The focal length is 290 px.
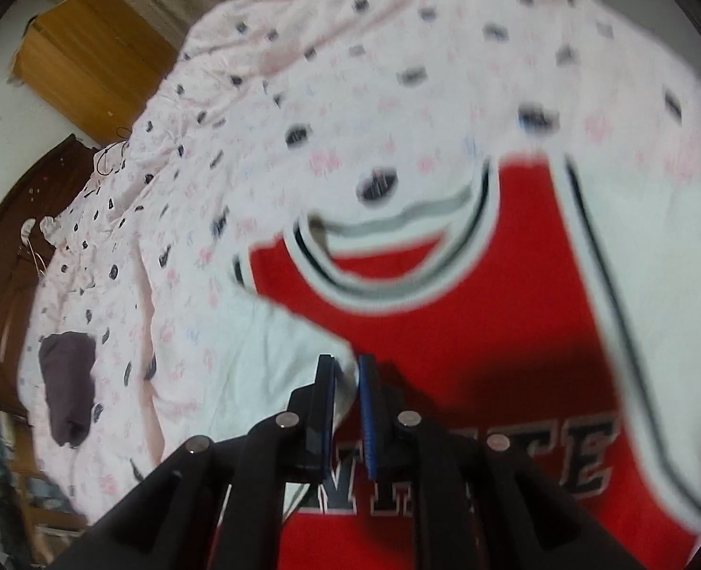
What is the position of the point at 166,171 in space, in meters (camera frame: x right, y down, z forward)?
(-0.402, -0.251, 0.514)

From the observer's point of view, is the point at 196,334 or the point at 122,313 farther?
the point at 122,313

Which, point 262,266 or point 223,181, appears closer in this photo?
point 262,266

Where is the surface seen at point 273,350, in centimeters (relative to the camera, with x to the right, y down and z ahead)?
(-4.0, 3.4, 14.7)

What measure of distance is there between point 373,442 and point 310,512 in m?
0.09

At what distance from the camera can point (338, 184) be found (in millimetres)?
211

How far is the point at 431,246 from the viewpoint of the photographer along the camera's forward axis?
0.510 ft

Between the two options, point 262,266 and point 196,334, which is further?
point 196,334

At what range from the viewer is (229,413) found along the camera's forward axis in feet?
0.50

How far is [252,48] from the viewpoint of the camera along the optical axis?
0.41m

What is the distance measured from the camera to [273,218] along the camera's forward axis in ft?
0.75

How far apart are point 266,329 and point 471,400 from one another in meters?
0.11

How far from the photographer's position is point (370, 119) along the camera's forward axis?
22.7 cm

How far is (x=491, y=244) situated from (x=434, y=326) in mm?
51

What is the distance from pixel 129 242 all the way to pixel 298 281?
49.7cm

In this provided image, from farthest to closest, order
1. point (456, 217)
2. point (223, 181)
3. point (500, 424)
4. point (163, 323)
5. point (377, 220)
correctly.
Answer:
1. point (223, 181)
2. point (163, 323)
3. point (377, 220)
4. point (456, 217)
5. point (500, 424)

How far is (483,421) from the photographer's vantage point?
106 millimetres

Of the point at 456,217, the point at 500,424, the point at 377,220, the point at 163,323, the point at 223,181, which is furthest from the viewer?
the point at 223,181

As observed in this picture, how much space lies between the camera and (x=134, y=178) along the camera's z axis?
0.55 meters

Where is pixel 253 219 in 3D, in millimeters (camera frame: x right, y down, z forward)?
(-84, -57, 240)

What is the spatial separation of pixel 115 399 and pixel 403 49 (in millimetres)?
570

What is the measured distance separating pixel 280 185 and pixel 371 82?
0.15 metres

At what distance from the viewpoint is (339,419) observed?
0.422 ft
